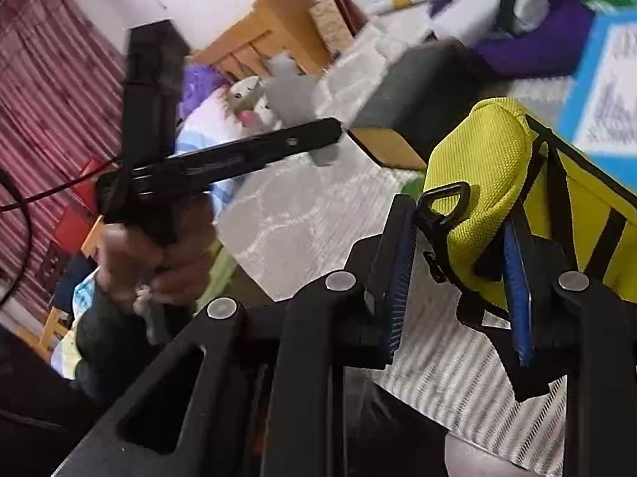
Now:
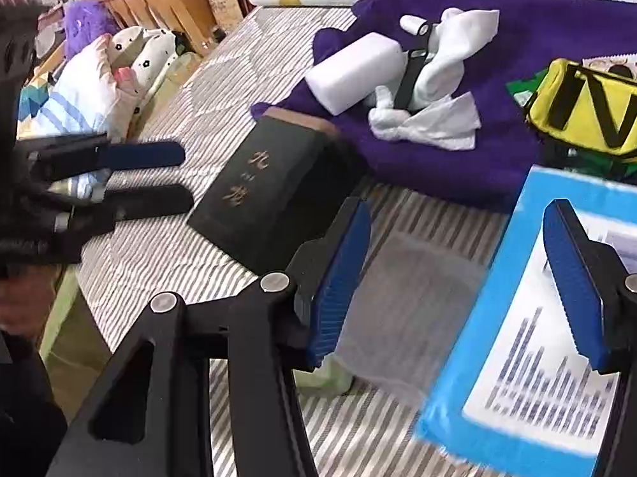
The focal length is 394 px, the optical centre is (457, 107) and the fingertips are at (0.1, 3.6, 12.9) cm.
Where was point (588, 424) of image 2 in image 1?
out of view
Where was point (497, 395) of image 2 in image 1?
[594, 130]
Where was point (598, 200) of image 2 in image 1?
out of view
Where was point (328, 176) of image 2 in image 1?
[458, 78]
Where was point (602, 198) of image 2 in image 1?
out of view
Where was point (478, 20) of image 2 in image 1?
out of view
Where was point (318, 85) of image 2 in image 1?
[442, 28]
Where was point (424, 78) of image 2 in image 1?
[519, 7]
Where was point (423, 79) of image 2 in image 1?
[519, 8]
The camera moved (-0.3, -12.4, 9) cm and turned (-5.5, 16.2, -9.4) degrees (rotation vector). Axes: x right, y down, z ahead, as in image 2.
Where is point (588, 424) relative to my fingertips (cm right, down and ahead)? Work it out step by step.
In image 1: out of view, so can't triangulate
Depth: about 11.7 cm
Right of the camera: about 5.5 cm
Down from the camera: about 13.2 cm
From the fingertips = (right, down, depth) - fingertips = (5.5, 13.2, 11.7) - (0.1, 3.6, 12.9) = (5.4, 9.6, -1.2) cm
Between the fingers? no
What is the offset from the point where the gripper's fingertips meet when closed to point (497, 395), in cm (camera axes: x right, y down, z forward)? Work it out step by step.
In image 1: (594, 130)
Lens distortion: too large to triangulate
Depth: about 13.5 cm
Right of the camera: about 1.7 cm
Down from the camera: about 12.4 cm
From the fingertips = (right, down, depth) - fingertips = (1.7, 12.4, 13.5) - (0.1, 3.6, 12.9) = (1.6, 8.8, 0.6) cm
Between the fingers? no
